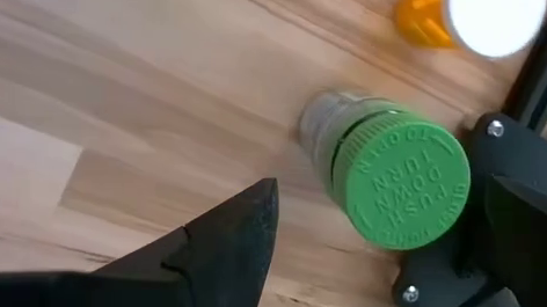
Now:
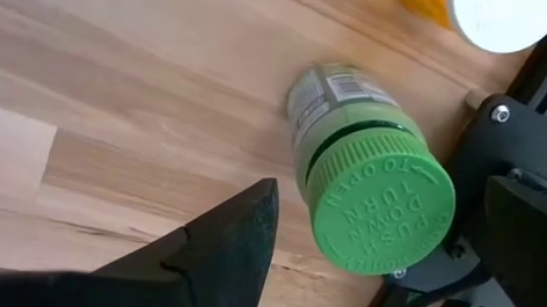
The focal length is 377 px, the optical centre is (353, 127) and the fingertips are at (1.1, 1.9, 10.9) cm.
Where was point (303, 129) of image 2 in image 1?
[324, 127]
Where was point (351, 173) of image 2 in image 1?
[379, 140]
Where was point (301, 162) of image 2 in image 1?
[324, 160]
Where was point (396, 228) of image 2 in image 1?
[419, 199]
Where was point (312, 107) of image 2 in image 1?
[330, 112]
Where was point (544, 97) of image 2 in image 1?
[530, 118]
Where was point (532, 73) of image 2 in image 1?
[517, 100]
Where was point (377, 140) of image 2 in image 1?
[398, 116]
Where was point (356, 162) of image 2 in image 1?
[382, 131]
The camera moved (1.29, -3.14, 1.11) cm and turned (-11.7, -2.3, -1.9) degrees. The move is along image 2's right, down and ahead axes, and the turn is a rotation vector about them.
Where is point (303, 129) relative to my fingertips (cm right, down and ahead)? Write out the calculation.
Match in image 1: (324, 127)
Lens distortion: small
With the camera's turn undone = (324, 127) rotated by (11.7, 2.3, 1.9) degrees = (340, 48)
Parallax in y = 48 - 129 = -81 px
Pixels from centre = 48 - 127 = -79 px
Depth = (focal length * move down - pixels from centre * move ahead) / parallax = (377 * (-3.14) - (-79) * 1.11) / (-81) = (-1183.78 - (-87.69)) / (-81) = -1096.09 / (-81) = 13.5 cm
Right of the camera = (x - centre x) * depth / focal length = (303 - 353) * 13.5 / 377 = -1.8 cm
Down from the camera = (y - centre y) * depth / focal length = (129 - 127) * 13.5 / 377 = 0.1 cm
From the fingertips = (right, down, depth) - fingertips = (-1.8, 0.1, 13.5) - (1.1, 1.9, 10.9) = (-2.9, -1.8, 2.6) cm
Would closing now pinch that exact spot? no
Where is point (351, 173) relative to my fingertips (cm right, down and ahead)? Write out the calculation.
Match in image 1: (379, 140)
Lens distortion: small
With the camera's turn undone = (379, 140) rotated by (11.7, 2.3, 1.9) degrees = (396, 63)
Parallax in y = 63 - 173 = -110 px
Pixels from centre = 63 - 127 = -64 px
Depth = (focal length * move down - pixels from centre * move ahead) / parallax = (377 * (-3.14) - (-64) * 1.11) / (-110) = (-1183.78 - (-71.04)) / (-110) = -1112.74 / (-110) = 10.1 cm
Right of the camera = (x - centre x) * depth / focal length = (351 - 353) * 10.1 / 377 = -0.1 cm
Down from the camera = (y - centre y) * depth / focal length = (173 - 127) * 10.1 / 377 = 1.2 cm
From the fingertips = (right, down, depth) - fingertips = (-0.1, 1.2, 10.1) - (1.1, 1.9, 10.9) = (-1.2, -0.7, -0.8) cm
Would closing now pinch that exact spot? yes
